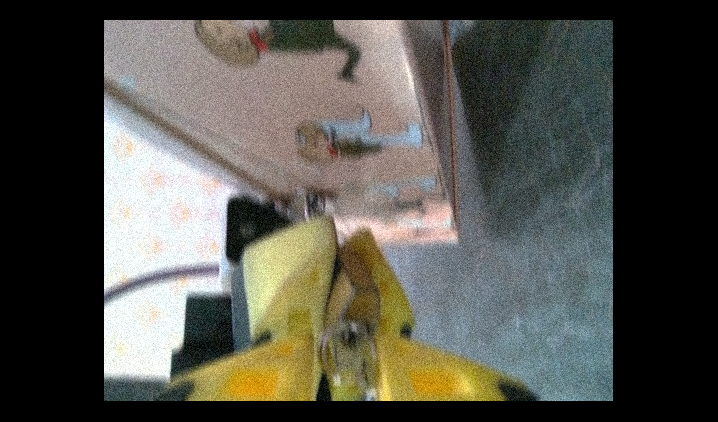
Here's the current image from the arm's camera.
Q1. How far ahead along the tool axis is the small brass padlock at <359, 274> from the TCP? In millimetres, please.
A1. 10

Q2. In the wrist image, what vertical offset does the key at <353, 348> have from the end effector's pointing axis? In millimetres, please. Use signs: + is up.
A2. -5

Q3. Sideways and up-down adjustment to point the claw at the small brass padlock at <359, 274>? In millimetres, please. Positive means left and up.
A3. [-4, +18]

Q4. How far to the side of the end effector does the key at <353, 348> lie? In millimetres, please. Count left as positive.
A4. -3

